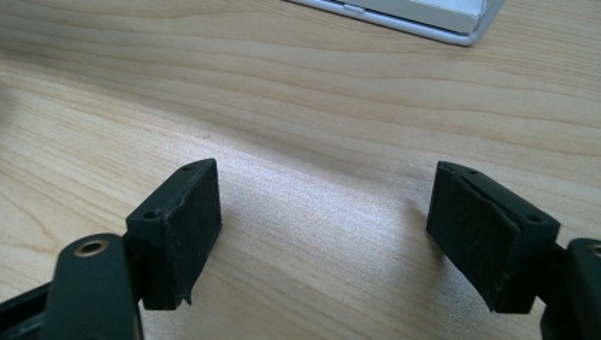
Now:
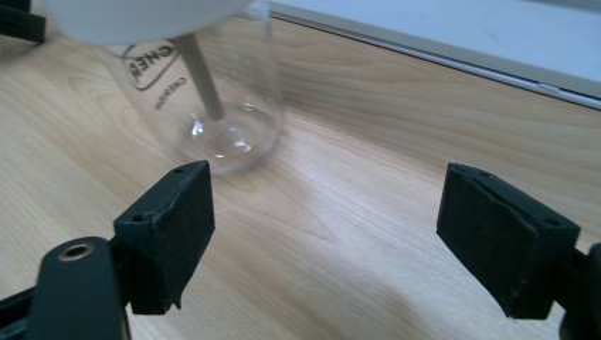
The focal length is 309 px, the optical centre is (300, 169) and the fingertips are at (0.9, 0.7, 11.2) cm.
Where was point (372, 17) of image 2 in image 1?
out of view
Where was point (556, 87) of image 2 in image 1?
[361, 7]
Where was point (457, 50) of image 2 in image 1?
out of view
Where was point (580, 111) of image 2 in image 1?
[386, 34]
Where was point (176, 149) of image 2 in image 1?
out of view
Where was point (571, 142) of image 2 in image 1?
[373, 72]
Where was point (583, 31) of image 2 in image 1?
out of view
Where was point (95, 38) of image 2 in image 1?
out of view
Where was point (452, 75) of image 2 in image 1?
[255, 2]
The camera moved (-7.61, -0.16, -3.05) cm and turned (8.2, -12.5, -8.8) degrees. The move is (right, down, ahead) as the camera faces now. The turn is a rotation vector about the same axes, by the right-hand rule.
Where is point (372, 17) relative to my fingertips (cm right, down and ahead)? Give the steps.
In image 1: out of view, so can't triangulate
Estimated depth ≈ 22.6 cm
Right of the camera = (x − centre x) × depth ÷ focal length = (372 − 300) × 22.6 ÷ 309 = 5.3 cm
Down from the camera = (y − centre y) × depth ÷ focal length = (17 − 169) × 22.6 ÷ 309 = -11.1 cm
From the fingertips = (right, down, depth) − fingertips = (5.3, -11.1, 22.6) − (0.9, 0.7, 11.2) = (4.4, -11.8, 11.4) cm
If I closed now, would that point be between the fingertips? no
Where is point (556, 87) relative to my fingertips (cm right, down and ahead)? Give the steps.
In image 1: (361, 7)
Lens distortion: small
With the camera's turn undone = (361, 7) rotated by (-8.2, 12.5, 8.8) degrees = (451, 66)
Parallax in x = 451 − 556 = -105 px
Pixels from centre = 451 − 300 = 151 px
Depth = (focal length × move right − pixels from centre × move ahead) ÷ parallax = (309 × (-7.61) − 151 × (-3.05)) ÷ (-105) = (-2351.49 − (-460.55)) ÷ (-105) = -1890.94 ÷ (-105) = 18.0 cm
Right of the camera ≈ 15.1 cm
Down from the camera ≈ -4.9 cm
From the fingertips = (right, down, depth) − fingertips = (15.1, -4.9, 18.0) − (0.9, 0.7, 11.2) = (14.2, -5.6, 6.8) cm
If I closed now, would that point be between the fingertips? no
